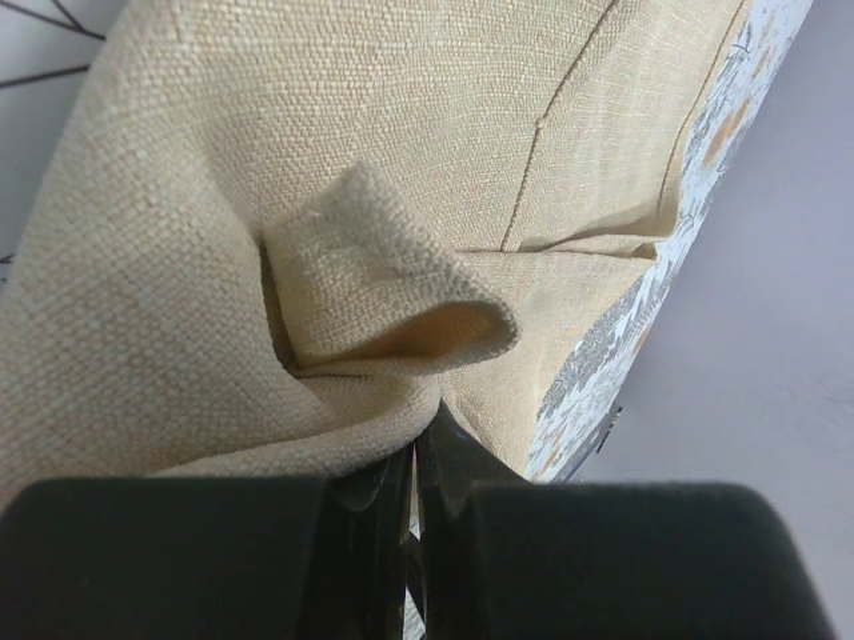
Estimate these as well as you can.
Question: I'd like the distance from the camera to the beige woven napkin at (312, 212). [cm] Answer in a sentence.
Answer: It's 8.8 centimetres away.

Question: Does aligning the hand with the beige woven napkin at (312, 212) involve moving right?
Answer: no

